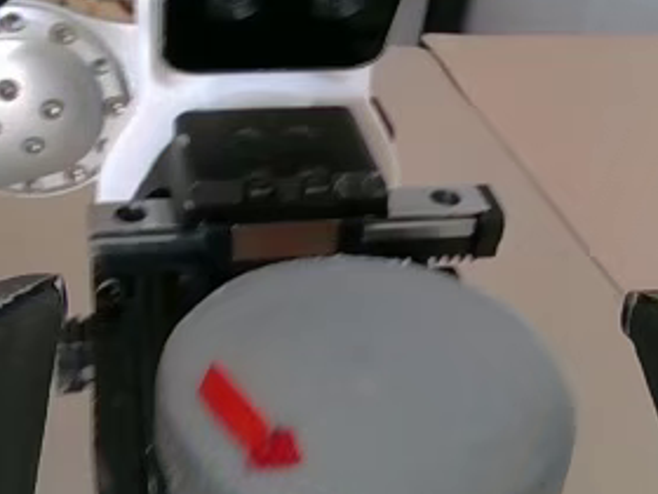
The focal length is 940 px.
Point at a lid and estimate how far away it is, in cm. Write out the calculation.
Pixel: (363, 401)
Opposite edges: (159, 410), (571, 444)
Span in the image = √((571 − 159)² + (444 − 410)²) = 413 px
True span ≈ 4.4 cm
Depth = focal length × true span / span in the image = 940 × 4.4 / 413 = 10.0 cm
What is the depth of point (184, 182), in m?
0.16
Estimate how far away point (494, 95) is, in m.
0.66
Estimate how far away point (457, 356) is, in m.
0.11
